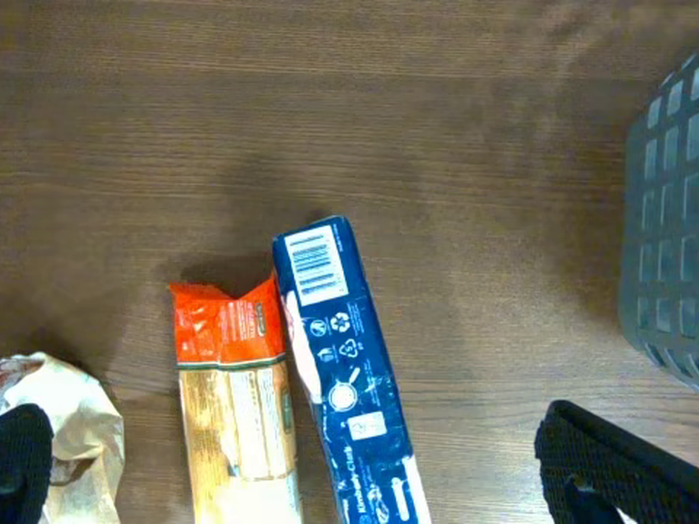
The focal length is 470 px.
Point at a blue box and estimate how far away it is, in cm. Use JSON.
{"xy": [335, 336], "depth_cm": 29.6}
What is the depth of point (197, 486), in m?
0.350
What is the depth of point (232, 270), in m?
0.381
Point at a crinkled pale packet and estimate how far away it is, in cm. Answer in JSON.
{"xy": [35, 379], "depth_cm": 33.3}
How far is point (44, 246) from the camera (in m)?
0.392
